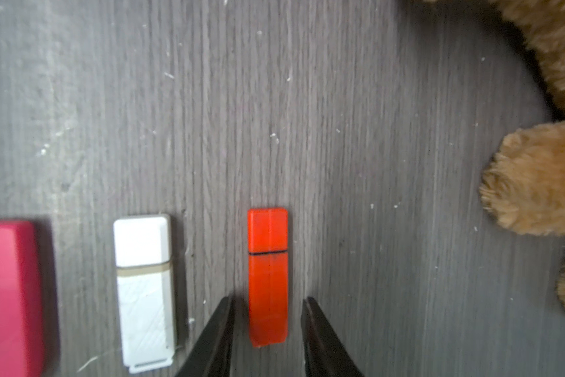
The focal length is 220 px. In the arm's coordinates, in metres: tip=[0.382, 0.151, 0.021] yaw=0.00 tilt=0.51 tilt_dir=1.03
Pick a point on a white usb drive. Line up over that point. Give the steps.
White usb drive: pixel (141, 233)
Spot straight below the gripper: (273, 307)
Error right in the image ≈ -0.050 m
Error up in the image ≈ 0.033 m
Image right, in the arm's axes = (cos(yaw), sin(yaw)) = (cos(0.00), sin(0.00)) = (1.000, 0.000)
Image up, in the arm's axes = (-sin(yaw), cos(yaw)) = (0.000, 1.000)
Move = error right · image right + error up · image up = -0.050 · (1.000, 0.000) + 0.033 · (0.000, 1.000) = (-0.050, 0.033) m
Goal = tip + move = (0.382, 0.151) + (-0.050, 0.033) = (0.332, 0.184) m
Distance to move = √((-0.050)² + 0.033²) = 0.060 m
Lined up before the move (within 0.02 m)? 0.060 ≥ 0.02, so no
